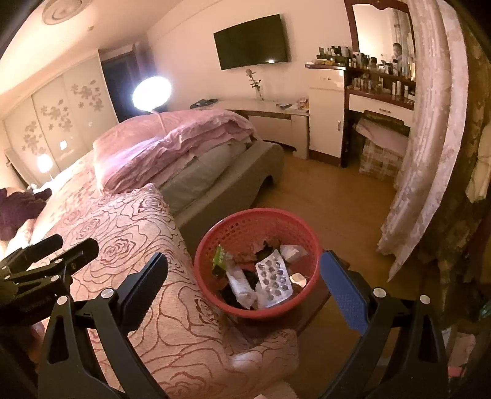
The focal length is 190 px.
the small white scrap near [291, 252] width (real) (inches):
1.6
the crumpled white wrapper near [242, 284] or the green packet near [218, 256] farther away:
green packet
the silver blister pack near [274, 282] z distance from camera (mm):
287
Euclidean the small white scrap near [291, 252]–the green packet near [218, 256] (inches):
5.1
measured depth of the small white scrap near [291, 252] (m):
0.315
